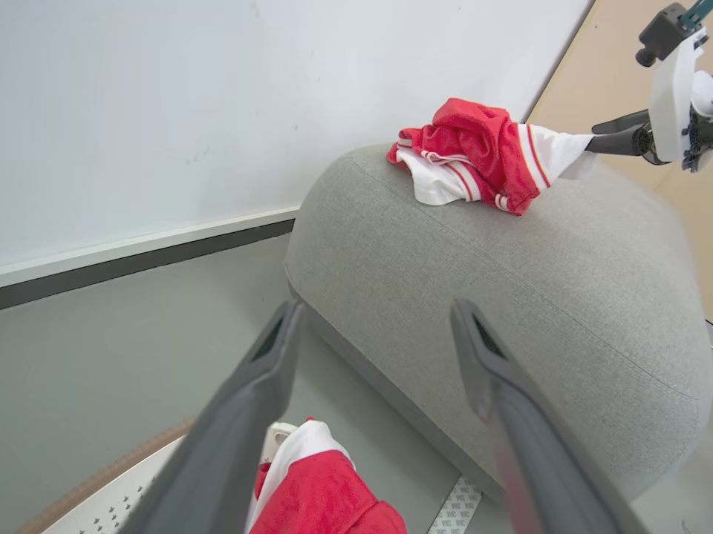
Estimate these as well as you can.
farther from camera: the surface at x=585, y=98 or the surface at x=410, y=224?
The surface at x=585, y=98
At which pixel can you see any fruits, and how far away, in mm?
No fruits in view
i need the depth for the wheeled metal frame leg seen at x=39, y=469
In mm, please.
No wheeled metal frame leg in view
